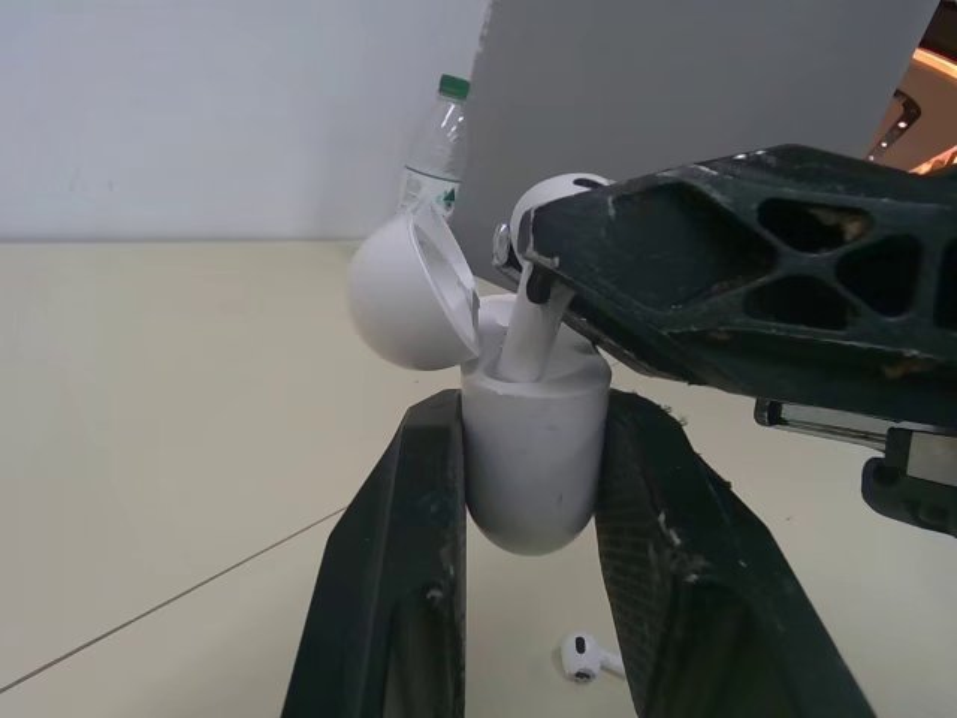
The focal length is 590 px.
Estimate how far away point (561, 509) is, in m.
0.081
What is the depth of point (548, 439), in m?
0.076
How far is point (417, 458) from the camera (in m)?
0.073
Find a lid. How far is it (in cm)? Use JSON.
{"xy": [392, 292], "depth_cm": 7.4}
